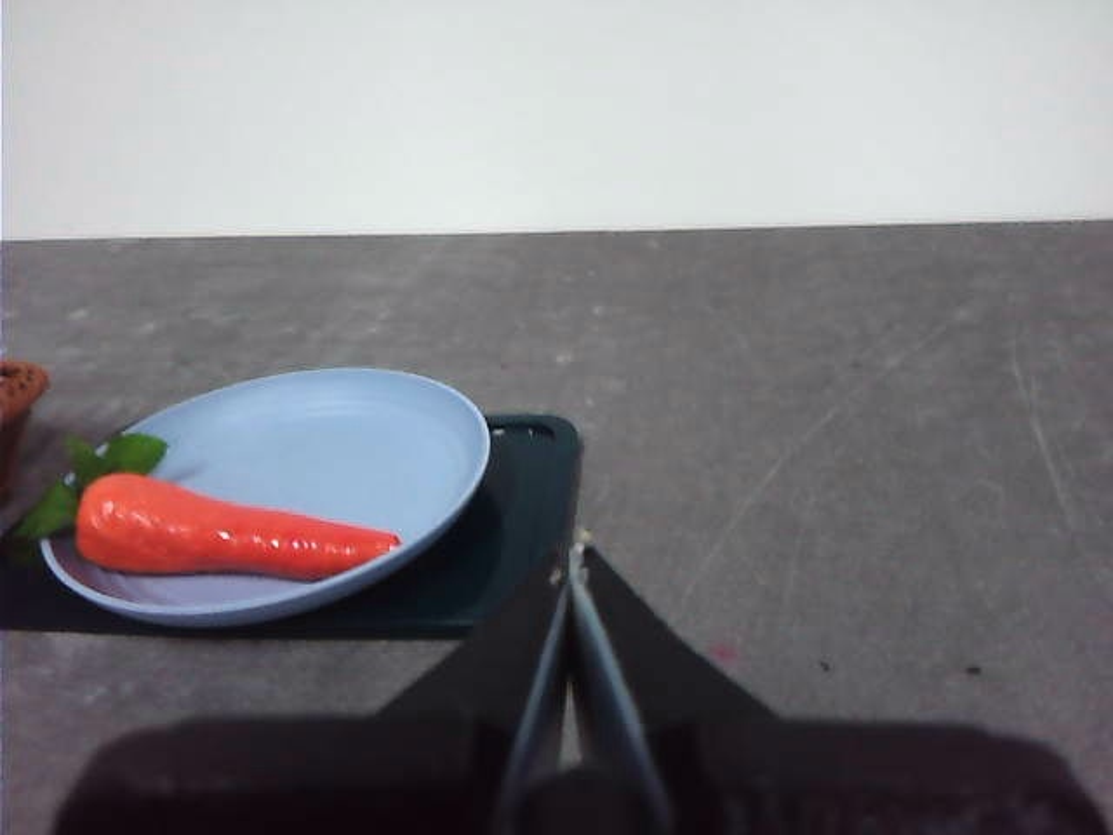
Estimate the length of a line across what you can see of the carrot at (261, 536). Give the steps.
Physical size ≈ 13.0 cm
Endpoints: (76, 516), (388, 551)
Apparent size = √((388 - 76)² + (551 - 516)²) = 314 px
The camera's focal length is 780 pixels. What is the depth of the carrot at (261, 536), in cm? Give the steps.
Distance from the camera = focal length × physical size / apparent size = 780 × 13.0 / 314 = 32.3 cm
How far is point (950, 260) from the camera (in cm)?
63.5
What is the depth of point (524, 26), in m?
0.675
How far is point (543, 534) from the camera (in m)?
0.353
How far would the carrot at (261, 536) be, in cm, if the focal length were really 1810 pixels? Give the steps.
Distance from the camera = focal length × physical size / apparent size = 1810 × 13.0 / 314 = 74.9 cm
